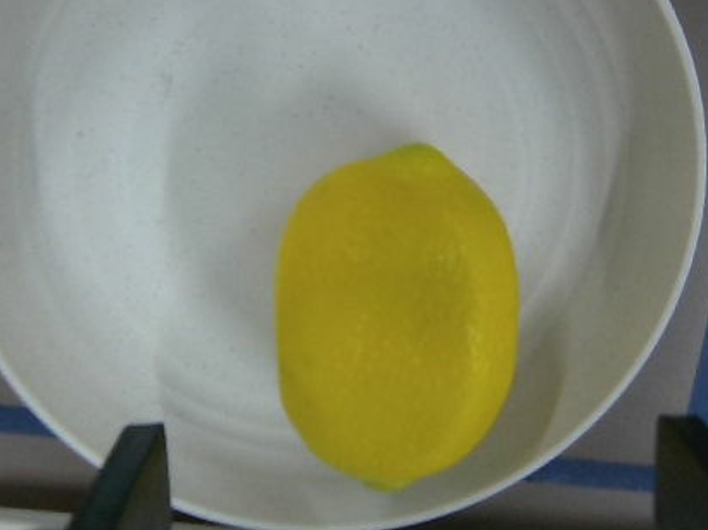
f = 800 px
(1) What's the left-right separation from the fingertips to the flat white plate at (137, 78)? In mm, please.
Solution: 70 mm to the left
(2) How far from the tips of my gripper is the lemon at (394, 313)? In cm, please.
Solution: 2.9 cm
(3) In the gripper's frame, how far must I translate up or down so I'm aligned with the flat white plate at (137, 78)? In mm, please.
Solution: 70 mm up
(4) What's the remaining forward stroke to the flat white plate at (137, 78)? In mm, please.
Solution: 68 mm
